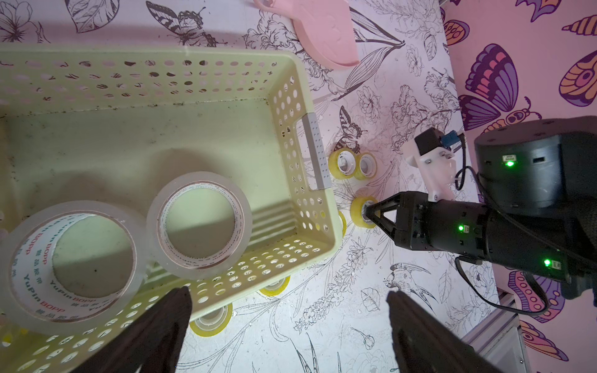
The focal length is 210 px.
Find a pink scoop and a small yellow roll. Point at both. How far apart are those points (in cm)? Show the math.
Pink scoop: pixel (322, 21), depth: about 35.2 cm
Small yellow roll: pixel (340, 161), depth: about 34.6 cm
Gap across the image: about 22.3 cm
Depth gap = 35.2 - 34.6 = 0.6 cm
Straight-line distance = sqrt(gap across the image^2 + depth gap^2) = sqrt(22.3^2 + 0.6^2) = 22.3 cm
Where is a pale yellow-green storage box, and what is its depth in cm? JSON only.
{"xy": [123, 119], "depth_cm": 22.8}
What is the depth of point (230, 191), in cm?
22.3
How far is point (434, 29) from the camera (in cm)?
49.8
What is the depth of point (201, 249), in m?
0.245
